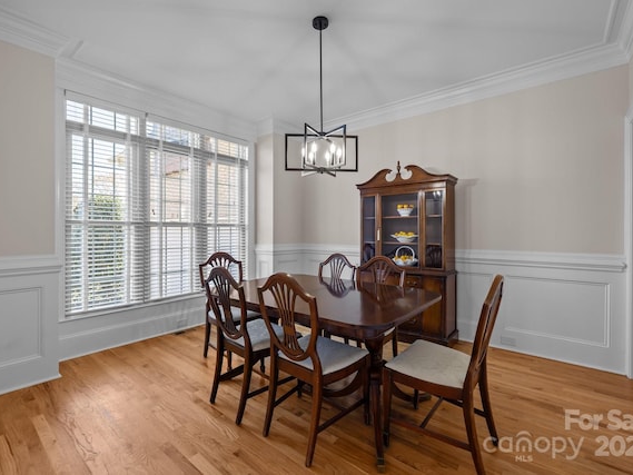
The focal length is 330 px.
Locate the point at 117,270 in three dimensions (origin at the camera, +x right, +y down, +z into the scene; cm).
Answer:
(-208, 35, 353)

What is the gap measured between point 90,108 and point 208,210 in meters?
1.59

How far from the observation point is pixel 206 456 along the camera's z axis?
6.03ft

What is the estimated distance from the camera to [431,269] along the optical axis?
11.1 ft

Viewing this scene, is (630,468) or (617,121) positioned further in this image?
(617,121)

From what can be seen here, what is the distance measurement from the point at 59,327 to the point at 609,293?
493 cm

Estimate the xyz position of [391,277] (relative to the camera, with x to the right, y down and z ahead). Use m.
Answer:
(0.81, 0.43, 3.57)

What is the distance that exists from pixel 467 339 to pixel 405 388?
1322 millimetres

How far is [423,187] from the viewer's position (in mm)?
3469

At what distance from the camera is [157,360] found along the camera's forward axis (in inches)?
123

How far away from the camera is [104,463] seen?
1802 mm

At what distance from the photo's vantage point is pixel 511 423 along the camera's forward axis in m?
2.09

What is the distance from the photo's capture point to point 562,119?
3018mm

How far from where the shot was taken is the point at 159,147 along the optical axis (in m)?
3.84

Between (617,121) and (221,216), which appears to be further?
(221,216)

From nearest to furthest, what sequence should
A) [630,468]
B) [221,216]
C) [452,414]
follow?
1. [630,468]
2. [452,414]
3. [221,216]

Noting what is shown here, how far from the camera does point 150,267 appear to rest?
380cm

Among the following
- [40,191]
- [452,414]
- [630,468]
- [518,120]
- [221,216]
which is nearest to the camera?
[630,468]

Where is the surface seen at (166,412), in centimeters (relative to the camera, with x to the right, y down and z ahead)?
(-102, 118, 228)

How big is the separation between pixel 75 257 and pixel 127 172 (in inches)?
38.8

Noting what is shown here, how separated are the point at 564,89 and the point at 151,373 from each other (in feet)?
14.7

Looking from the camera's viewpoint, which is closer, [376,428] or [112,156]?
[376,428]

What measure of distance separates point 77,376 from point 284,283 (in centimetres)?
228
